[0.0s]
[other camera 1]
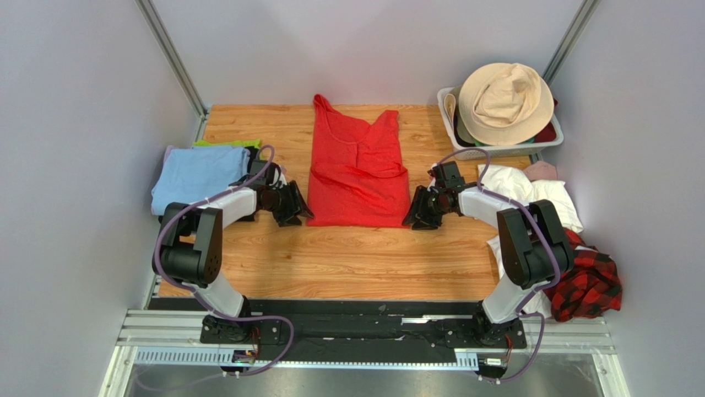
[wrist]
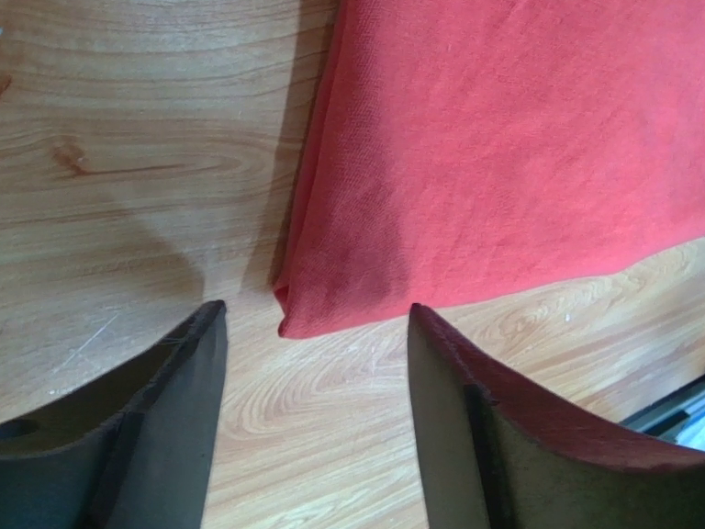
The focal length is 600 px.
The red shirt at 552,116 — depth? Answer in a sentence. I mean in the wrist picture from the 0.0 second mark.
It's roughly 7.5 in from the lens.
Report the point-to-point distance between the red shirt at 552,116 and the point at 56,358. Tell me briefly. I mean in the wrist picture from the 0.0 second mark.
Looks like 6.3 in.
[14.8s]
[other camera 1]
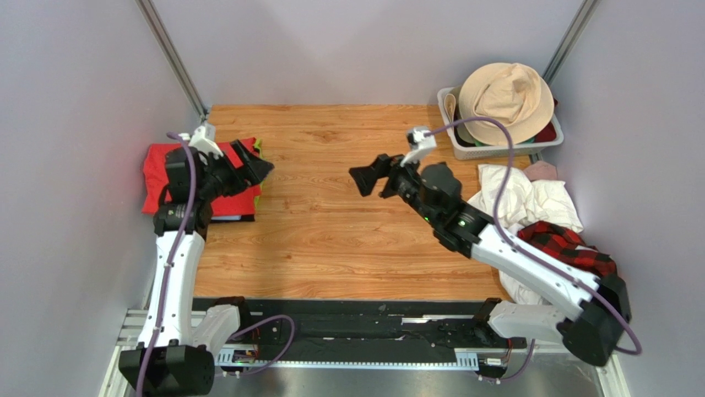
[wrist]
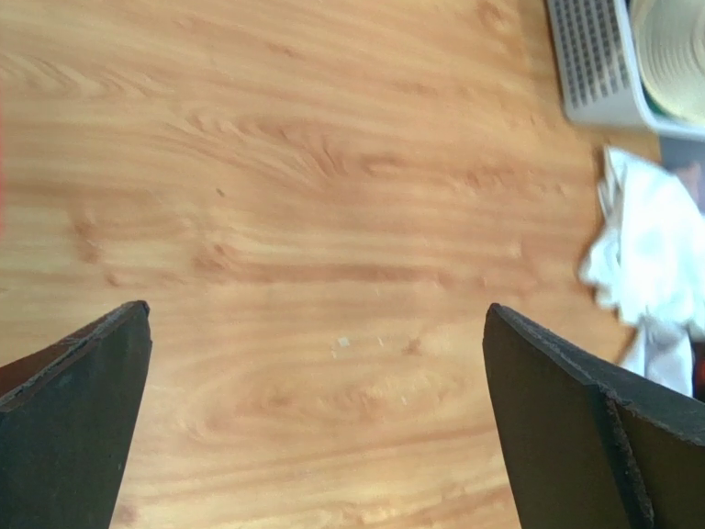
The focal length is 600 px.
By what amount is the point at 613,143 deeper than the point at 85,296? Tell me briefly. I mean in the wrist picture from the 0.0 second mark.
3.5 in.
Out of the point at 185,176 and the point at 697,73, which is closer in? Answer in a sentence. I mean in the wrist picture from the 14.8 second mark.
The point at 185,176 is in front.
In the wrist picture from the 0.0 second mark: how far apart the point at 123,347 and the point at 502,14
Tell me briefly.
Just about 5.1 in.
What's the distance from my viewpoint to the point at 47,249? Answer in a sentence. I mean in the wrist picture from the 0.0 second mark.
It's 4.7 in away.
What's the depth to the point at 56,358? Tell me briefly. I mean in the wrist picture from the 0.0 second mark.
5.3 in or so.
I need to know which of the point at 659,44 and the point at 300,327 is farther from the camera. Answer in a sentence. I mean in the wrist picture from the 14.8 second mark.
I'd go with the point at 659,44.
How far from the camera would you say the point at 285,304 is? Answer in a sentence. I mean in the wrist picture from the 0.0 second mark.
It's about 6.6 in away.
